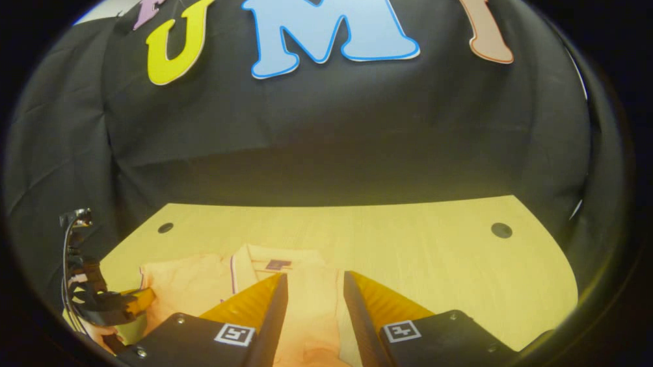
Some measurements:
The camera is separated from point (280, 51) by 34.5 cm.
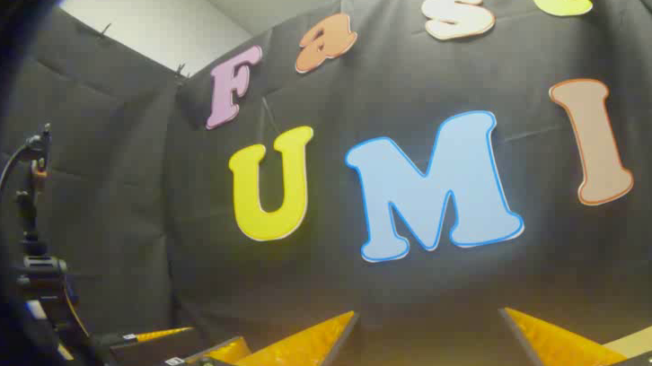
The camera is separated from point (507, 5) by 57.0 cm.
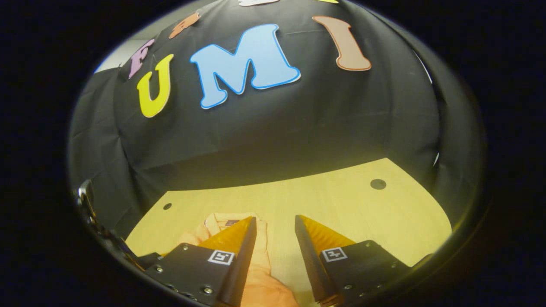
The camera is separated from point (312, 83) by 34.7 cm.
